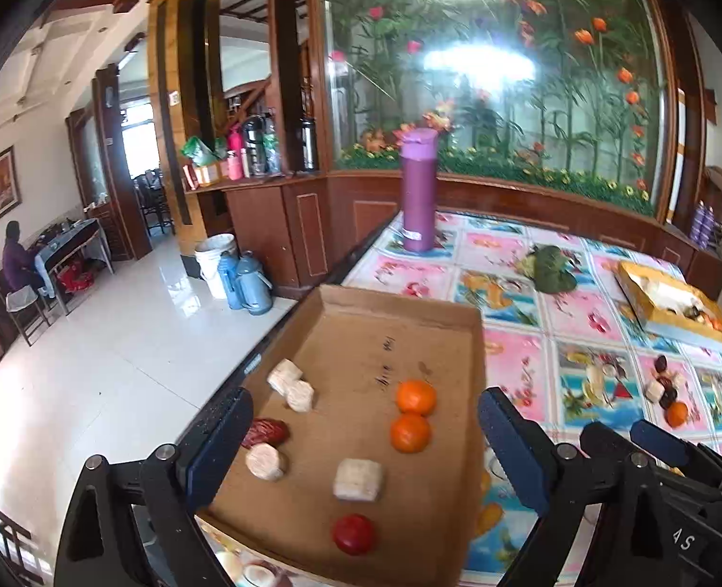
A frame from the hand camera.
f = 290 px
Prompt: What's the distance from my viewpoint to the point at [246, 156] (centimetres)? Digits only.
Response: 152.1

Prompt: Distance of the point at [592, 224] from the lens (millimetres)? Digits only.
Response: 1027

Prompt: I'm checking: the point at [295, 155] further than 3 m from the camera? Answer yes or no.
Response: no

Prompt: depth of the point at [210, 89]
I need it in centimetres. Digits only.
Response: 149.2

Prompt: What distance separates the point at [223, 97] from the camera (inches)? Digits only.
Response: 63.2

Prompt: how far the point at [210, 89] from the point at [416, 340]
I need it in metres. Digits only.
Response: 2.222

